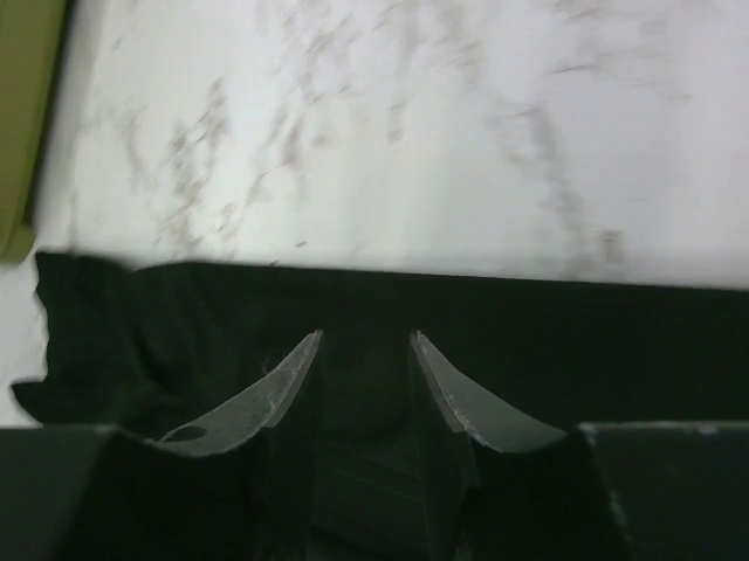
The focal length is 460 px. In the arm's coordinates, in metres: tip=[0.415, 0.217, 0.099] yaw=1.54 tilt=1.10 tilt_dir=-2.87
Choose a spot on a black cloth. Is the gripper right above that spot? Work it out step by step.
Black cloth: pixel (152, 345)
Where the gripper would land: (450, 346)
Error right in the picture ≈ -0.223 m
Error up in the picture ≈ 0.003 m
Picture right, in the arm's axes = (cos(yaw), sin(yaw)) = (cos(1.54), sin(1.54)) = (0.031, 1.000)
Picture up, in the arm's axes = (-sin(yaw), cos(yaw)) = (-1.000, 0.031)
Move = error right · picture right + error up · picture up = -0.223 · (0.031, 1.000) + 0.003 · (-1.000, 0.031) = (-0.010, -0.223) m
Goal = tip + move = (0.415, 0.217) + (-0.010, -0.223) = (0.405, -0.006) m
Distance to move = √((-0.010)² + (-0.223)²) = 0.223 m
Lined up (within 0.02 m)? 0.223 ≥ 0.02, so no
